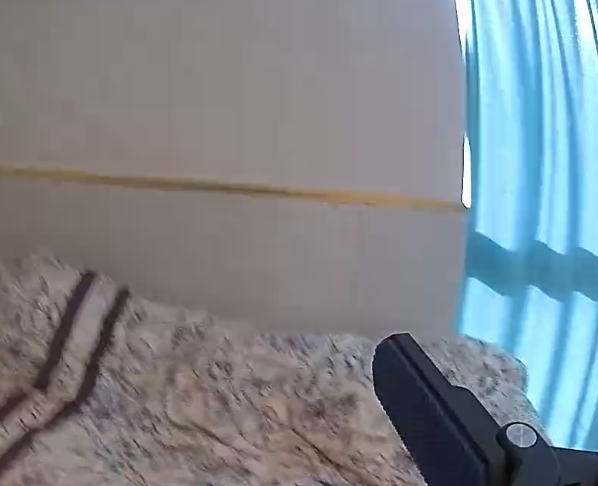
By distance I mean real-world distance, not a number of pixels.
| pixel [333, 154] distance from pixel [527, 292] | 79.8cm. |
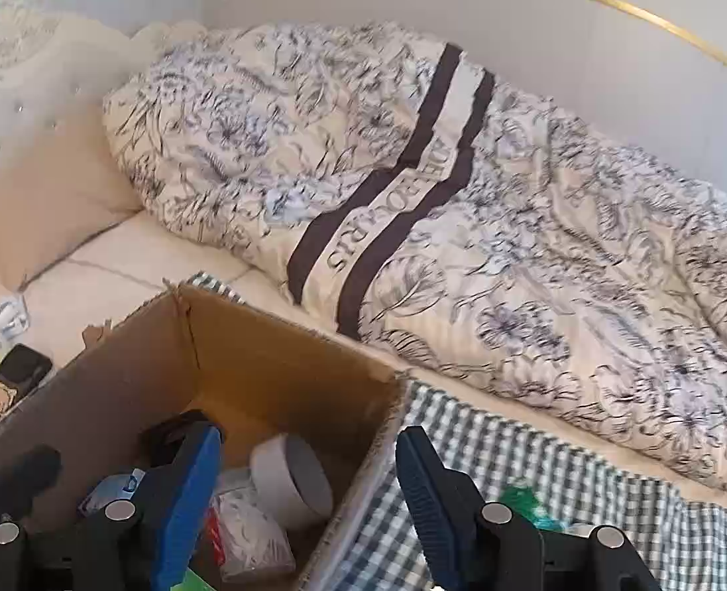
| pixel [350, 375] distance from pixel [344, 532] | 12.1cm. |
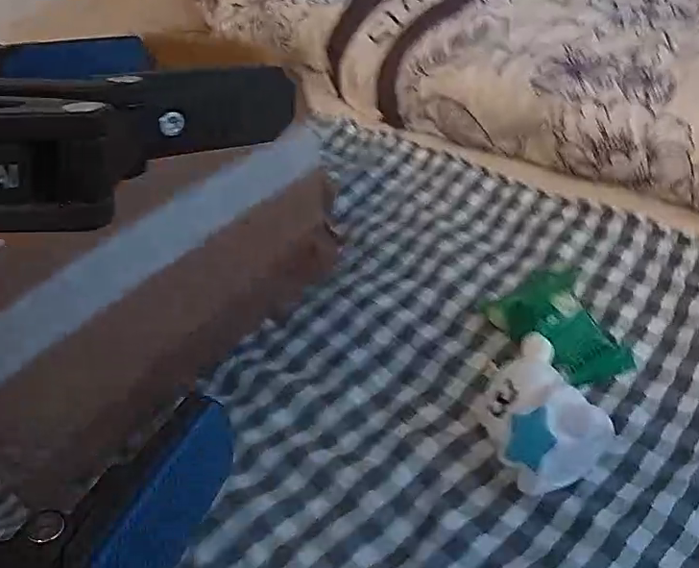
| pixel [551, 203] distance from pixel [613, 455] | 20.3cm. |
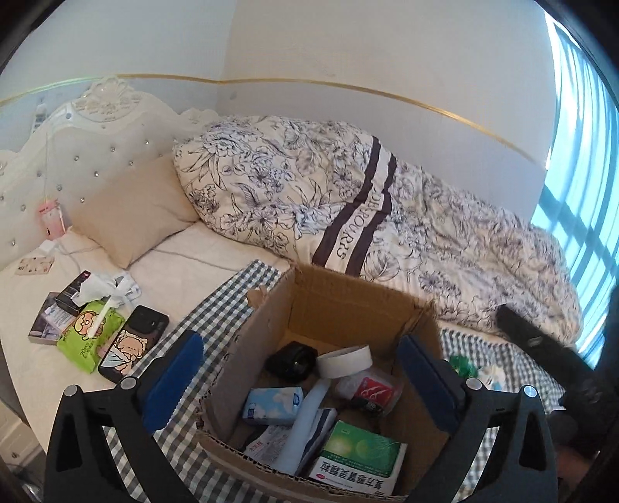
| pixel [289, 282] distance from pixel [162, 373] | 26.3cm. |
